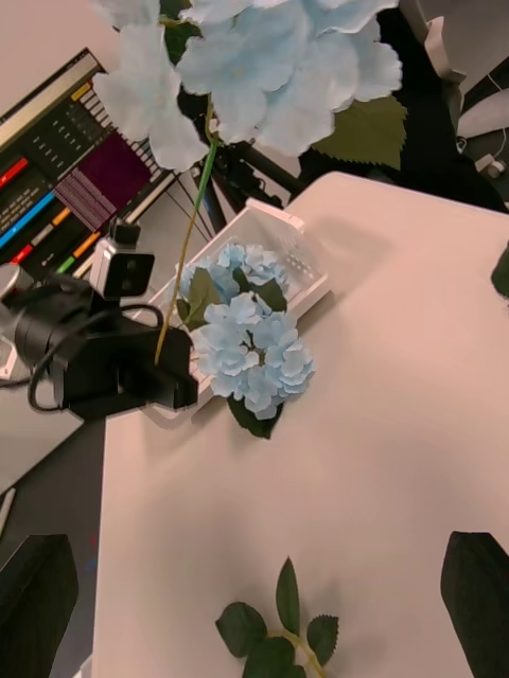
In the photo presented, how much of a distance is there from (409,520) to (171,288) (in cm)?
59.9

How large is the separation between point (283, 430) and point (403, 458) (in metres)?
0.166

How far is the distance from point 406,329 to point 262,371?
0.184 metres

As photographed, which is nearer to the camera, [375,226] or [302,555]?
[302,555]

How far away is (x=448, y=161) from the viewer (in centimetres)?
114.2

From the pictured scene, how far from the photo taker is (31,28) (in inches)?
68.46

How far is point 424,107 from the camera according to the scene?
4.017 ft

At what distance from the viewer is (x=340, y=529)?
1.290ft

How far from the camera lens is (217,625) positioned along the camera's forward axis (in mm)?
408

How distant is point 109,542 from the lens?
60.9 centimetres

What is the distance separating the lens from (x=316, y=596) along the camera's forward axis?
36.7 centimetres

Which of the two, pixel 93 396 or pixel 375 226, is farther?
pixel 375 226

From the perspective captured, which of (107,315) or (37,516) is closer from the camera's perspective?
(107,315)

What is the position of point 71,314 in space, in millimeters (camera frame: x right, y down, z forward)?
(-145, -22, 340)

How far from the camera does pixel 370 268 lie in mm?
622

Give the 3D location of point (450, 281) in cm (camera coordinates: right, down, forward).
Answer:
(24.3, -7.2, 50.2)

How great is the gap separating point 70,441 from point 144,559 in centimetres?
263.9

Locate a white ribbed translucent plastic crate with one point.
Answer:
(278, 228)
